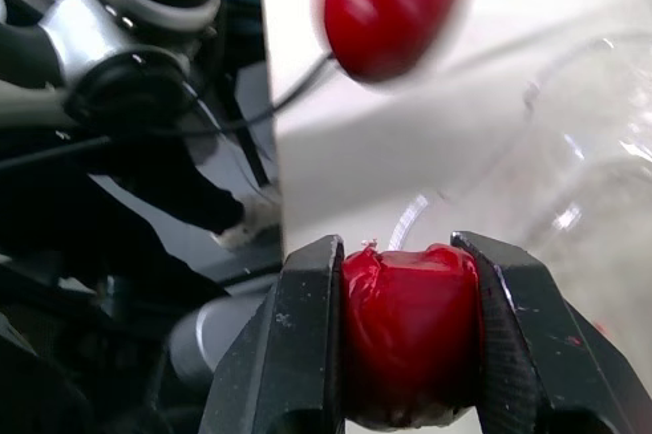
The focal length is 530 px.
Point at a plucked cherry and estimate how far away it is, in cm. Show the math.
Position in the image: (409, 328)
Endpoints: (412, 252), (412, 428)
Apparent size = 428 − 252 = 176 px
Physical size ≈ 2.6 cm
Distance = focal length × physical size / apparent size = 530 × 2.6 / 176 = 7.8 cm
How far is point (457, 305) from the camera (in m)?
0.08
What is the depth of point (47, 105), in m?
0.27
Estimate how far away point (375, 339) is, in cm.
7.4
